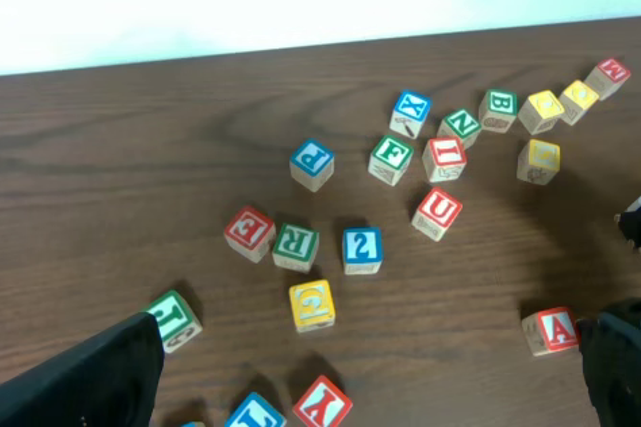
From the viewpoint of someone looking back toward the camera, is the yellow block @ (x=544, y=100) right of the red-edged block @ (x=249, y=233)?
Options: no | yes
no
Which direction, left or right, should a viewer glance to move from the red-edged block @ (x=249, y=233) over to the yellow block @ (x=544, y=100) in this picture?
Options: right | left
right
